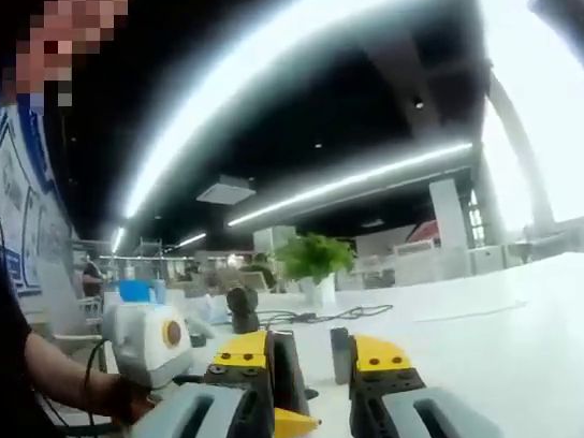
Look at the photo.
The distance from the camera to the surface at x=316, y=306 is 85 centimetres.
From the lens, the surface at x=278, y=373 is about 14 centimetres away.
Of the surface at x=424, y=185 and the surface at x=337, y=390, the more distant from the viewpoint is the surface at x=424, y=185.
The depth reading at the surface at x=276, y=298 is 115 centimetres.
